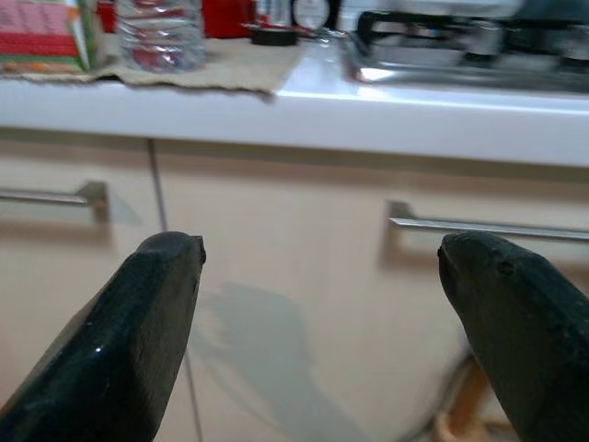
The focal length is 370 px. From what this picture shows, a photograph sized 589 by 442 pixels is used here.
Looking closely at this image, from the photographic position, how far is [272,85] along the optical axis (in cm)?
28.9

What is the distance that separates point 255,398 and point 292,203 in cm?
28.6

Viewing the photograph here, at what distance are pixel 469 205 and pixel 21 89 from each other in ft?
1.20

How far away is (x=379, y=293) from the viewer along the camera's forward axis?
367mm

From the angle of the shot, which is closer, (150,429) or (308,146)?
(150,429)

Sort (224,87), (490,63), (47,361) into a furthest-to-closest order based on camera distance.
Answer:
(490,63), (224,87), (47,361)

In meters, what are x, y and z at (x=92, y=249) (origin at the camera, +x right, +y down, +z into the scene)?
(-0.199, 0.033, 0.364)

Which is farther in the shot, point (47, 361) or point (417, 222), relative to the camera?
point (417, 222)

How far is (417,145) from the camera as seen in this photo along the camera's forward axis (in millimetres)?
279

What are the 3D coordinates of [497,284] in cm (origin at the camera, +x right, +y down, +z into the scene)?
(4.2, 1.4, 7.6)

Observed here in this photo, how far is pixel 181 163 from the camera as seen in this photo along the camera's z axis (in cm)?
31.5

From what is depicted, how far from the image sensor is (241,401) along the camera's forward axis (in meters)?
0.47

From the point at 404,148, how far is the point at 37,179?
1.039 ft

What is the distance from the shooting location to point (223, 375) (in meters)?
0.45

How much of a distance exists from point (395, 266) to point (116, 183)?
0.27 meters

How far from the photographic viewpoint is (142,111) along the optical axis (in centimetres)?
28.1

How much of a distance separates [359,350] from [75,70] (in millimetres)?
382

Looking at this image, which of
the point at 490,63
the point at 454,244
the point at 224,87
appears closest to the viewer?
the point at 454,244

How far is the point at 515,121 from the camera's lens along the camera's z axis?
26.7 cm

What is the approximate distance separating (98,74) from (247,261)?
0.20 m

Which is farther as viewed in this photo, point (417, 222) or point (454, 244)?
point (417, 222)

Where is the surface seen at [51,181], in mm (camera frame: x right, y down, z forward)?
(-216, -30, 328)

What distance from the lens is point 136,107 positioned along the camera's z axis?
0.28 m
